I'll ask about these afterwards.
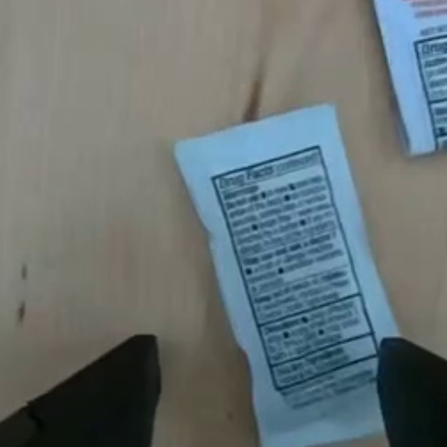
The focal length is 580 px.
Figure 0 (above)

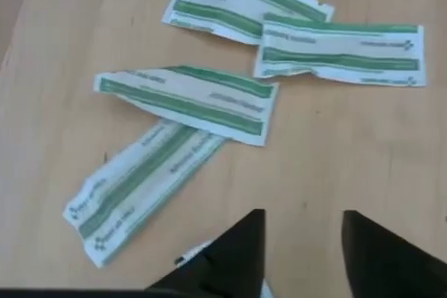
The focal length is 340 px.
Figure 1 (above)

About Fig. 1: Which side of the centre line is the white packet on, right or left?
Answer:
Right.
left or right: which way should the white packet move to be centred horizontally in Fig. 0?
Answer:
Left.
